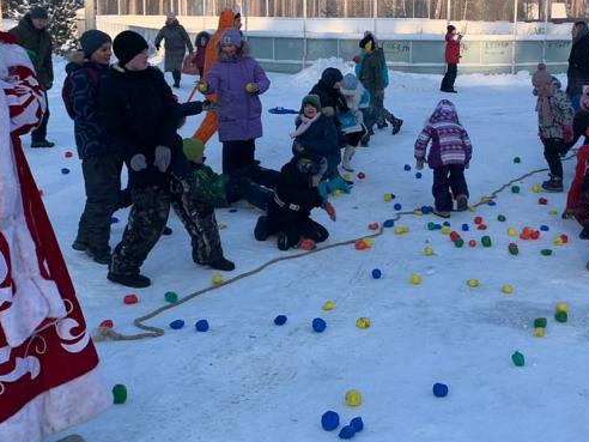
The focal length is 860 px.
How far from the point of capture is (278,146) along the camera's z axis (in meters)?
12.3

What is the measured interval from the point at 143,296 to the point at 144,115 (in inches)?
54.8

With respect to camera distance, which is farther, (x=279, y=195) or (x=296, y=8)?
(x=296, y=8)

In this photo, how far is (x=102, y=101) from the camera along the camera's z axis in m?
6.19

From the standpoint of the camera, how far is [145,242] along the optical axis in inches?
265

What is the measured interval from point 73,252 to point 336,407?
3505 mm

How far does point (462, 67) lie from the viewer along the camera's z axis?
896 inches

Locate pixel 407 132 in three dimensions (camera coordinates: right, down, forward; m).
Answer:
(1.88, -1.47, 14.14)

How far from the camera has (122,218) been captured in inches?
352

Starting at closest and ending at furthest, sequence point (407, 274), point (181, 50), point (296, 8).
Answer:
point (407, 274) → point (181, 50) → point (296, 8)

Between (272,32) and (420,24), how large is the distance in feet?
15.3

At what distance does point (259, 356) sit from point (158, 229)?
1.67m

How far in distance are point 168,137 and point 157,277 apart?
1336mm

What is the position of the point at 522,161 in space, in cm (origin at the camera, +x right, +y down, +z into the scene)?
(319, -83, 1177)

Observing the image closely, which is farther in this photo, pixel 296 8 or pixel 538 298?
pixel 296 8

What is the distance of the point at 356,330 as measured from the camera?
5914 millimetres

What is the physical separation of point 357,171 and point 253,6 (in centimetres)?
1712

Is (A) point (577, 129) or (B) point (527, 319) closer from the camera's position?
(B) point (527, 319)

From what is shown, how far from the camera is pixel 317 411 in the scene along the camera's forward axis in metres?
4.71

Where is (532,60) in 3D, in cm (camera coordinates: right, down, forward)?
(657, -442, 2299)

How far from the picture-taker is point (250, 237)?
8.23 m

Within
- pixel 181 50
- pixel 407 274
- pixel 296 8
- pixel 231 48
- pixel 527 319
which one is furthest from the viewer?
pixel 296 8

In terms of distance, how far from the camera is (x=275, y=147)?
12231 millimetres
